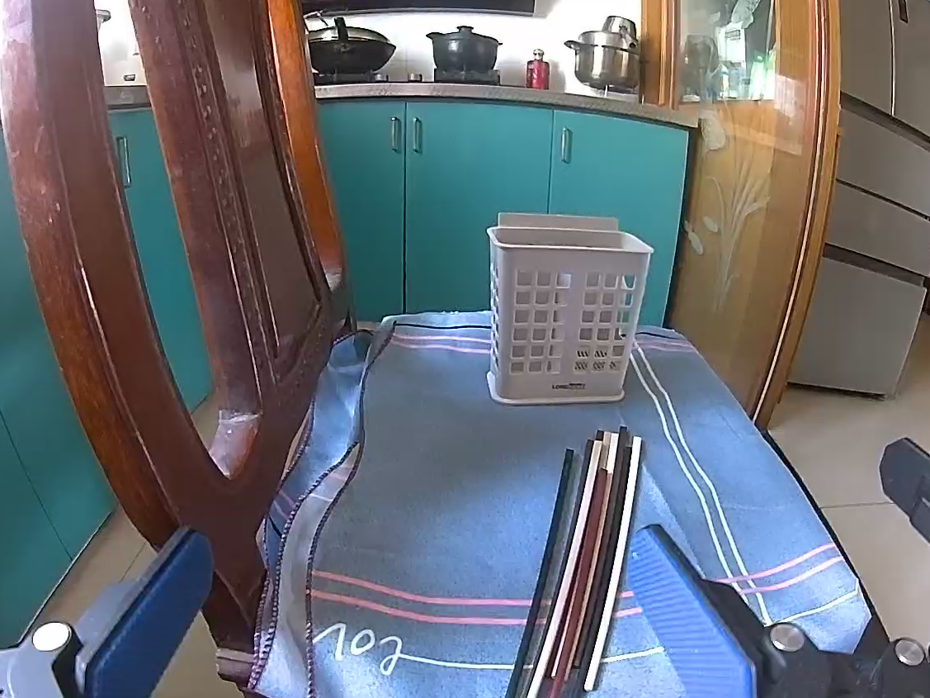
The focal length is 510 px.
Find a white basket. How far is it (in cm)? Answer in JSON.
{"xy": [566, 279], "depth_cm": 41.5}
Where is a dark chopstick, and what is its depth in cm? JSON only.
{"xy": [566, 473], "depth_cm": 37.9}
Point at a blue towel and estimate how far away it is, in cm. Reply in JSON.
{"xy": [410, 514], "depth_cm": 34.2}
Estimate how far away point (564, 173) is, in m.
1.324
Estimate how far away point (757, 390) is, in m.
0.932
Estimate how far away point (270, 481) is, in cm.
27.8
